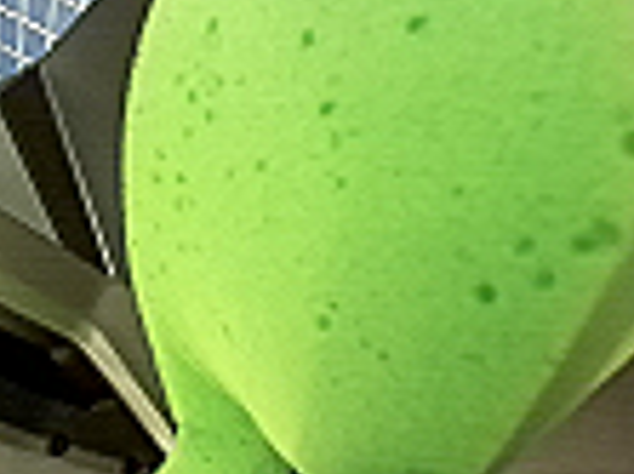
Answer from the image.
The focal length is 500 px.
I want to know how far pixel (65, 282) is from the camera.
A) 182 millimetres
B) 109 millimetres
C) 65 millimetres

A) 182 millimetres

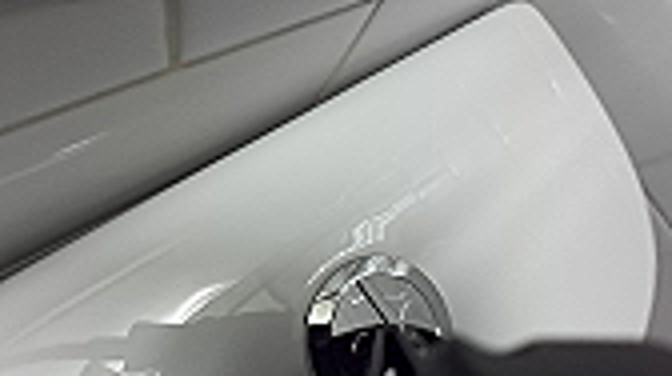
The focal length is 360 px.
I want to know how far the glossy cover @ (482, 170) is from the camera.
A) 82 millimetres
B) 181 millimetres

B) 181 millimetres

